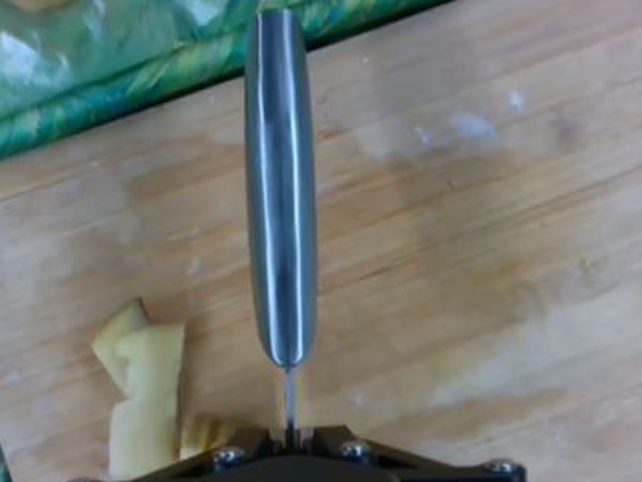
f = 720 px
At what distance from the camera does the spot at pixel (92,431) appear?
Answer: Around 28.3 cm.
What's the spatial distance between the spot at pixel (429,196) and the spot at pixel (495,303)?
Answer: Just about 5.0 cm.
Is the spot at pixel (189,250) more distant from the camera than 60 cm? Return a boolean.
Answer: false
Please determine how far apart the spot at pixel (256,365) and the spot at pixel (362,412) are.
Answer: It's about 4.6 cm.
Quick one: depth of the spot at pixel (429,196)?
Answer: Maybe 29.4 cm.
Estimate how far from the lens the spot at pixel (495,303) is.
Answer: Its depth is about 29.2 cm.
